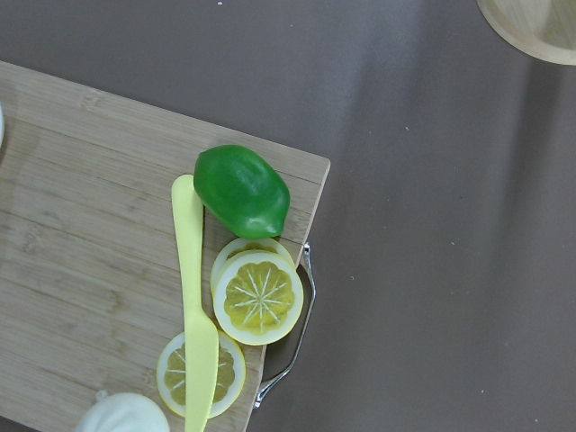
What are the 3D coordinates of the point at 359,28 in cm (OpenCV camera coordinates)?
(5.6, -14.8, 32.9)

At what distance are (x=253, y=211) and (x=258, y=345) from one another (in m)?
0.093

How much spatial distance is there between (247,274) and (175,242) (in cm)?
6.1

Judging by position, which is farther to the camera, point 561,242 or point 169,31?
point 169,31

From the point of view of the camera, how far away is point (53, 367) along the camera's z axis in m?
0.283

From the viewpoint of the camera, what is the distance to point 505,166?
30.7 centimetres

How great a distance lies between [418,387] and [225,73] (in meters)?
0.272

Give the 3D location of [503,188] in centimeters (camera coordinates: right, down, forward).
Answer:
(15.7, -1.9, 30.4)

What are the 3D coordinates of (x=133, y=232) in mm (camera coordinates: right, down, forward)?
(-110, 13, 296)

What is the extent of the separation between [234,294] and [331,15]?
23.1 cm

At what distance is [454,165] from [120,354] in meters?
0.272

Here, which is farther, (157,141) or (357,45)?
(357,45)

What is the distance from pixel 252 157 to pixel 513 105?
0.205 metres

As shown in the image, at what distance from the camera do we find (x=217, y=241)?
0.951 ft

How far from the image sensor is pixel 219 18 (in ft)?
1.104

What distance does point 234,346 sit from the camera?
0.899 ft

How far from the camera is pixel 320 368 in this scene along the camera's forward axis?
290 mm

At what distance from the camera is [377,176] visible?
31.0 cm

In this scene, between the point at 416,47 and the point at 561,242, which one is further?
the point at 416,47

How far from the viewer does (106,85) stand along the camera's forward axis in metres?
0.331

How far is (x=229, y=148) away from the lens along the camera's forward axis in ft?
0.868
